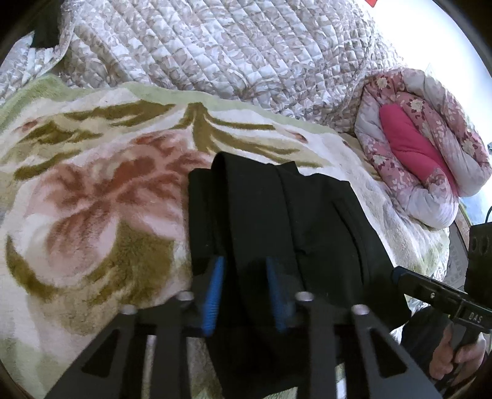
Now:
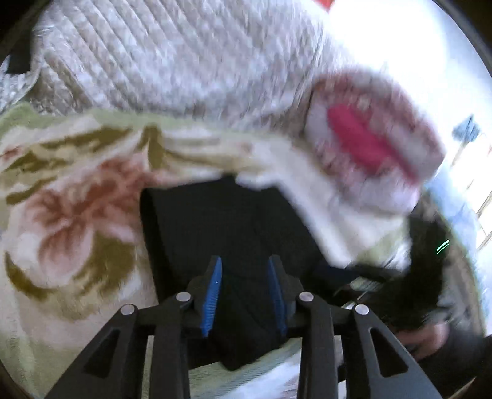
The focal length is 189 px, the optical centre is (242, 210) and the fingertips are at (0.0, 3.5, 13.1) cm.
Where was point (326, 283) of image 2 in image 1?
[399, 290]
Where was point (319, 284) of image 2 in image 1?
[391, 290]
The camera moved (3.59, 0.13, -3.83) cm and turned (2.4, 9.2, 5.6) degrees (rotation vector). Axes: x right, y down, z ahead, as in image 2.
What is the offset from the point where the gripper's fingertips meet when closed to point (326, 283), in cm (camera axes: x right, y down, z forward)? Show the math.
Match in image 1: (399, 290)
Lens distortion: too large to triangulate
Depth ≈ 17.4 cm
Right of the camera ≈ 8.8 cm
Down from the camera ≈ 7.7 cm
Offset = (right, down, depth) - fingertips = (8.8, 7.7, 17.4) - (0.0, 3.5, 13.1) = (8.8, 4.2, 4.3) cm
If I closed now, would that point be between the fingertips? no
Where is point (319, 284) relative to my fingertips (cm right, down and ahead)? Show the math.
Match in image 1: (391, 290)
Lens distortion: too large to triangulate
Depth ≈ 17.9 cm
Right of the camera ≈ 8.2 cm
Down from the camera ≈ 8.0 cm
Offset = (right, down, depth) - fingertips = (8.2, 8.0, 17.9) - (0.0, 3.5, 13.1) = (8.2, 4.5, 4.8) cm
If I closed now, would that point be between the fingertips? no
